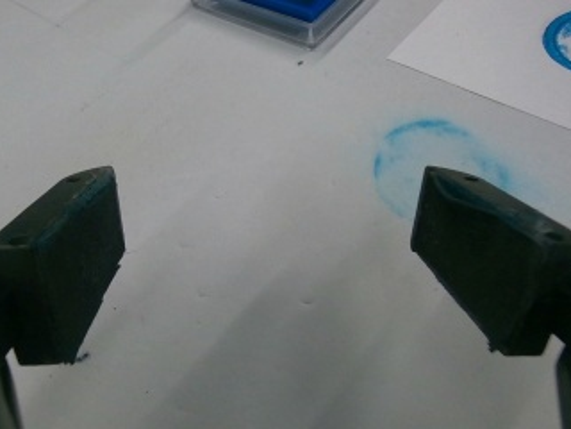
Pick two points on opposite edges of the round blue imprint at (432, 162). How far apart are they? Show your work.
Actual span ≈ 4.1 cm
Opposite edges: (376, 180), (482, 148)
Span in the image = √((482 - 376)² + (180 - 148)²) = 111 px
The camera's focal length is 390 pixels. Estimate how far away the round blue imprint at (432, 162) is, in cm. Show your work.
Distance from the camera = focal length × actual span / span in the image = 390 × 4.1 / 111 = 14.4 cm
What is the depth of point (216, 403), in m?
0.117
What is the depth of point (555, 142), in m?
0.140
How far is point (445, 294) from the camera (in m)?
0.121
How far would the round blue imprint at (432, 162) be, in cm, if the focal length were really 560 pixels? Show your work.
Distance from the camera = focal length × actual span / span in the image = 560 × 4.1 / 111 = 20.7 cm
